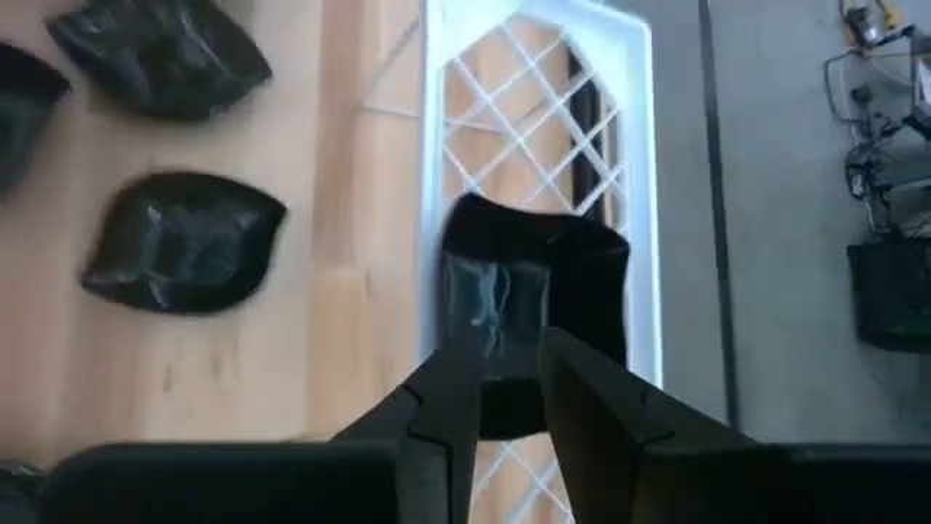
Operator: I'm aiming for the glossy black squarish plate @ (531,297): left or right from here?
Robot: right
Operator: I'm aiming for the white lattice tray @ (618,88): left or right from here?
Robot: right
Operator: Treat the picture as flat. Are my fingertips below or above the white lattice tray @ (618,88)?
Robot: below
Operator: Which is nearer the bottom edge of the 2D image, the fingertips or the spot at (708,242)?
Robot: the fingertips
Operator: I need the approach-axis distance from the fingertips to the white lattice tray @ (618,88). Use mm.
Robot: 175 millimetres
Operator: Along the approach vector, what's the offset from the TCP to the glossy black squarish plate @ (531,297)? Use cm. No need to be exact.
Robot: 8 centimetres
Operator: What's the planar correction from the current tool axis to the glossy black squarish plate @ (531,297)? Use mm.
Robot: 17 millimetres right, then 26 millimetres down
